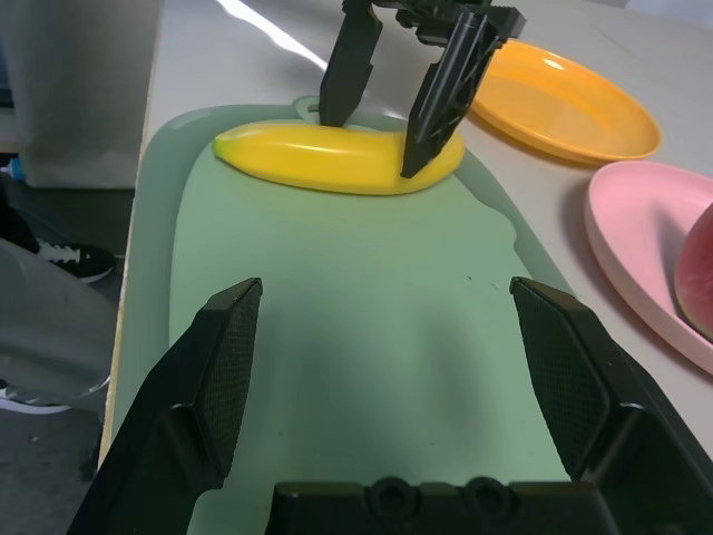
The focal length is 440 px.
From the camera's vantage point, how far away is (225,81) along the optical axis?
307mm

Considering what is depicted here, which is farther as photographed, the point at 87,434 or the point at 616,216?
the point at 87,434

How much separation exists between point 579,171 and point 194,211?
0.939 ft

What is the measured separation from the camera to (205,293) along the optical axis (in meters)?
0.191

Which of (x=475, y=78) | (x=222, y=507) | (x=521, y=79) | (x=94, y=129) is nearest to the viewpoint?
(x=222, y=507)

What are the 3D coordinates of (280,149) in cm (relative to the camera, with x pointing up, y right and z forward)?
(6.4, -3.9, 24.0)

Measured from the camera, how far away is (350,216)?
0.245 m

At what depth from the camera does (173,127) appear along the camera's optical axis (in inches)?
10.05

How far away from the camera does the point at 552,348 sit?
103mm

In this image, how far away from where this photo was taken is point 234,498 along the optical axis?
0.472 feet

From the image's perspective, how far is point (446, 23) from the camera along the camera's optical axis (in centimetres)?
24.8

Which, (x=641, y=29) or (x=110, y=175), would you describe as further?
(x=110, y=175)

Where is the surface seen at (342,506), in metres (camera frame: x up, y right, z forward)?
(-0.032, -0.001, 0.059)

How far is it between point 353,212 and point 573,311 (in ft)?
0.530

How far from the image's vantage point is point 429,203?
26.8 centimetres

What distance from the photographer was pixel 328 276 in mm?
214

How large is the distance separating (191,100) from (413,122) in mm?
151

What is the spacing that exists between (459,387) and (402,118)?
21.8cm

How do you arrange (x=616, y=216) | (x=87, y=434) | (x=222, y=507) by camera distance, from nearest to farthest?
(x=222, y=507), (x=616, y=216), (x=87, y=434)

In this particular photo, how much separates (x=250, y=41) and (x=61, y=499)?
31.32 inches

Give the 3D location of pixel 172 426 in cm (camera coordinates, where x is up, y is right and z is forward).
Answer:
(-2.9, -3.2, 7.8)

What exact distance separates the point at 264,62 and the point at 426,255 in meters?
0.210

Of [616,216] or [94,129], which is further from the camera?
[94,129]
